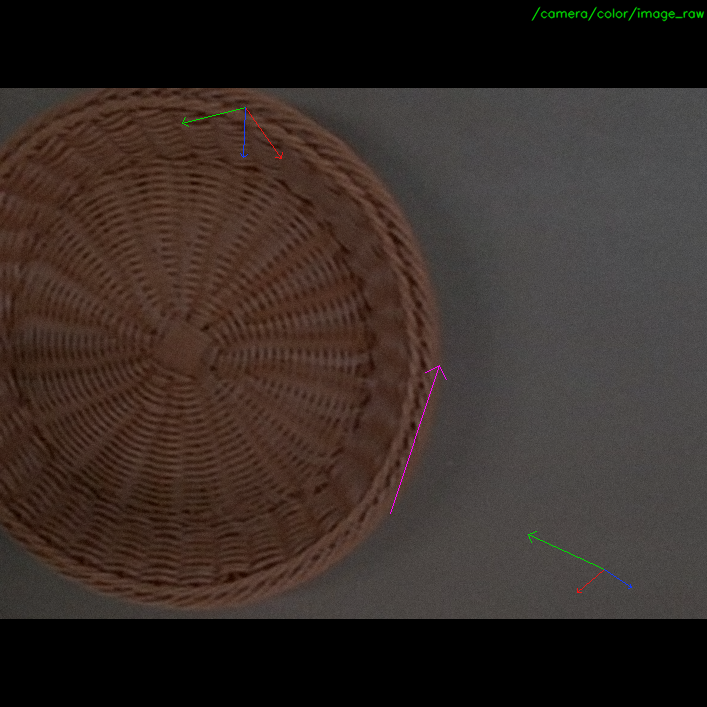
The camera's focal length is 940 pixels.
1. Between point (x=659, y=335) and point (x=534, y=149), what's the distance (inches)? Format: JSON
{"value_in": 5.0}
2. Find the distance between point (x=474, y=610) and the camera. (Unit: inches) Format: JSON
{"value_in": 22.9}
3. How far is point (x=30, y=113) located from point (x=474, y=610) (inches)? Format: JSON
{"value_in": 15.9}
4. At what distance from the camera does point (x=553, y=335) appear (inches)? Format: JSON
{"value_in": 21.9}
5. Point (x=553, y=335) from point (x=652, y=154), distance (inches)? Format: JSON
{"value_in": 4.4}
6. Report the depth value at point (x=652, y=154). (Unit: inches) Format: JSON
{"value_in": 21.3}
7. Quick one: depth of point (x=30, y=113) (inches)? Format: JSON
{"value_in": 21.6}
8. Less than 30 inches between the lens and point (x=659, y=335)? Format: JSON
{"value": true}
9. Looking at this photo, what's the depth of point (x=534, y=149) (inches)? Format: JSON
{"value_in": 21.4}
